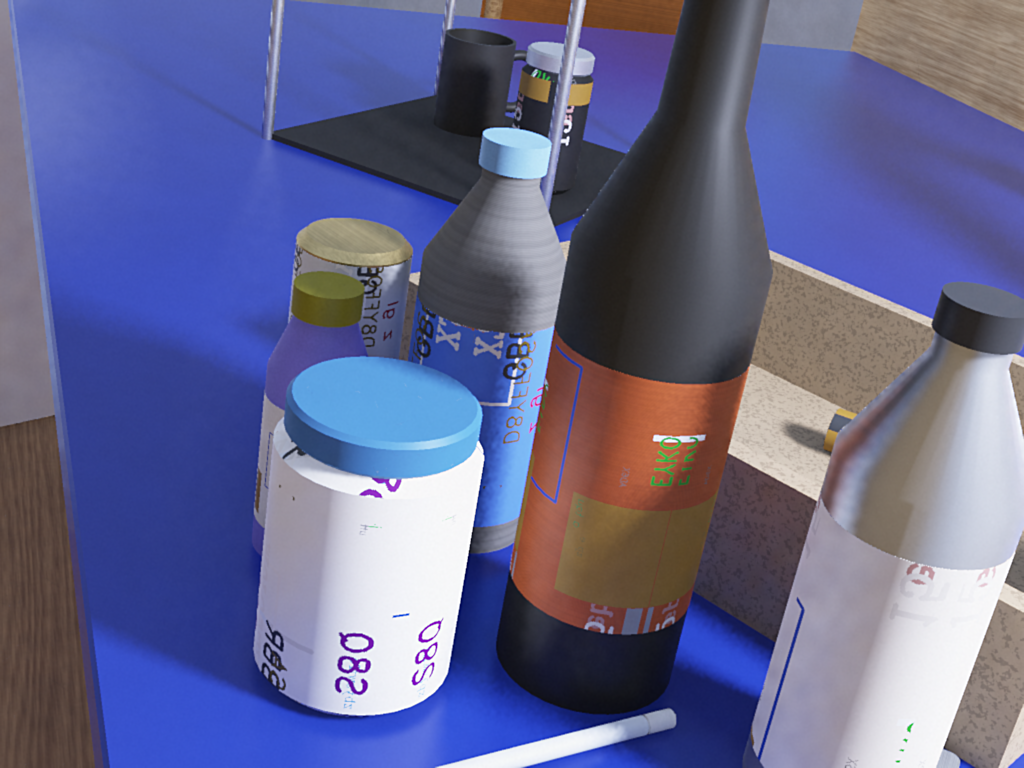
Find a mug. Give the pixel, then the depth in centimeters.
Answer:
(475, 81), 125.9 centimeters

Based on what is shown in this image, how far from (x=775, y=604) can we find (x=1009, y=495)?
0.597 feet

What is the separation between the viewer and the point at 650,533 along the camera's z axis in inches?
20.57

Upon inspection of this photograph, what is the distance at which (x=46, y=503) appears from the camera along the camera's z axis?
1782 millimetres

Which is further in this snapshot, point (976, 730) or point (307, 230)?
point (307, 230)

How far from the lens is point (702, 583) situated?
2.124ft

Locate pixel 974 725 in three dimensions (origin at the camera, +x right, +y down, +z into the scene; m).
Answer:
(0.188, 0.139, 0.562)

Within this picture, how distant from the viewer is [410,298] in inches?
29.51

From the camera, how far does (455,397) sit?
1.708ft

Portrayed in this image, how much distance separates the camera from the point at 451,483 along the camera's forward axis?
49.9cm

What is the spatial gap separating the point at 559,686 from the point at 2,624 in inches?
45.93

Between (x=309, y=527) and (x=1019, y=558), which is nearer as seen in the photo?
(x=309, y=527)

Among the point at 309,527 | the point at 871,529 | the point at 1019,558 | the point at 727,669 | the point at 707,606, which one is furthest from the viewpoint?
the point at 1019,558

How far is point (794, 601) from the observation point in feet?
1.654

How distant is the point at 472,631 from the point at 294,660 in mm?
99

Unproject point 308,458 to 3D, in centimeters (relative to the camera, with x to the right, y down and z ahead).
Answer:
(-7.3, 2.7, 49.3)

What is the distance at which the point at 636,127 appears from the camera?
1432 mm

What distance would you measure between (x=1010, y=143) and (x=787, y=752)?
1.307m
